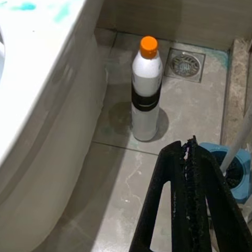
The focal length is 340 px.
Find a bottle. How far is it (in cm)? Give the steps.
Location: (146, 88)
Edge pixels: (132, 88), (160, 89)
Span in the image = sqrt((160 - 132)^2 + (89 - 88)^2) = 28 px
Physical span ≈ 5.5 cm
Distance = focal length * physical span / span in the image = 340 * 5.5 / 28 = 66.8 cm
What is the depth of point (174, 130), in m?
0.828
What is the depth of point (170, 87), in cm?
87.6
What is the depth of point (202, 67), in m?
0.910
